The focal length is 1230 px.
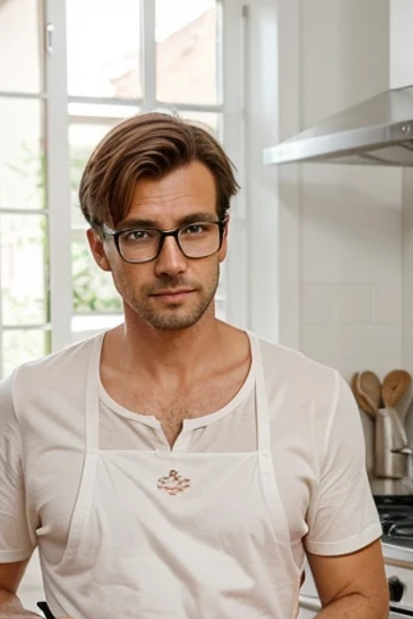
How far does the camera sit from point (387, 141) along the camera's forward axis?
3.16 meters

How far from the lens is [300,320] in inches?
157

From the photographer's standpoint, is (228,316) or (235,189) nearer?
(235,189)

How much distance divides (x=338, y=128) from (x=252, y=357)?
4.93 feet

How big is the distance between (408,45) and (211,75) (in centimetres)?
79

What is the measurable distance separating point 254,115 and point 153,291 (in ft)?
7.63

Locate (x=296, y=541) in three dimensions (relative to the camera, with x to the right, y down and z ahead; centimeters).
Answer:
(14, 36, 193)

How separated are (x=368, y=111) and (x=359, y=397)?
107 cm

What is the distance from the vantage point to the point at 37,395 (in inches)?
78.0

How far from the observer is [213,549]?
186cm

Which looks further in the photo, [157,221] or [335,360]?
[335,360]

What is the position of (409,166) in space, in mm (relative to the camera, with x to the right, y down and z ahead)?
(646, -453, 3942)

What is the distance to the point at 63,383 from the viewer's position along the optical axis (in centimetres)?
200

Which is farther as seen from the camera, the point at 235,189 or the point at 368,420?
the point at 368,420

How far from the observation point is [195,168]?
1922 mm

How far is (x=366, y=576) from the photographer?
1.93 meters

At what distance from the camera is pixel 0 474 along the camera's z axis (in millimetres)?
1963

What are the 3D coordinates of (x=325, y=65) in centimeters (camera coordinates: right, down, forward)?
(39, -80, 407)

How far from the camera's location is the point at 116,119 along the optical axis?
13.0ft

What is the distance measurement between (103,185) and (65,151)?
1.97 meters

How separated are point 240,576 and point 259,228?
230 centimetres
